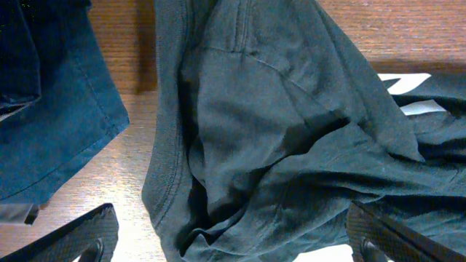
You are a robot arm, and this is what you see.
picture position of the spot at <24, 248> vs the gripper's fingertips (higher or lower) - lower
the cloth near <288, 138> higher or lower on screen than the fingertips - higher
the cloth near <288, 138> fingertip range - 9.3 cm
